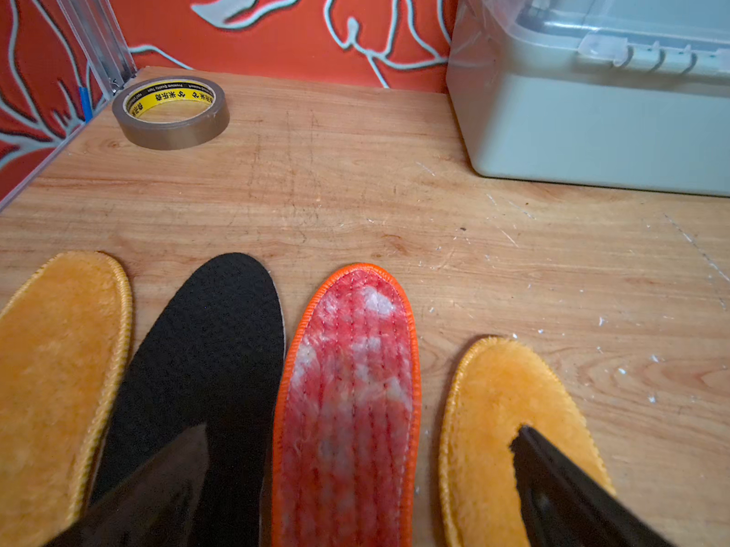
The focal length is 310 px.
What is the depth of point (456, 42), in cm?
33.4
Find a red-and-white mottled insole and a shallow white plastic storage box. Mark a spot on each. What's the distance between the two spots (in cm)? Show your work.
Red-and-white mottled insole: at (349, 396), depth ≈ 16.1 cm
Shallow white plastic storage box: at (600, 92), depth ≈ 20.8 cm
Offset across the image ≈ 24.2 cm
Depth offset = 20.8 - 16.1 = 4.7 cm
Straight-line distance = √(offset across the image² + depth offset²) = √(24.2² + 4.7²) = 24.7 cm
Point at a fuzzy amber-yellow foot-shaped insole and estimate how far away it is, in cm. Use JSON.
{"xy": [16, 415], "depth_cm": 14.6}
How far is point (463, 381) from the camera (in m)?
0.170
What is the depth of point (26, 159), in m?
0.293
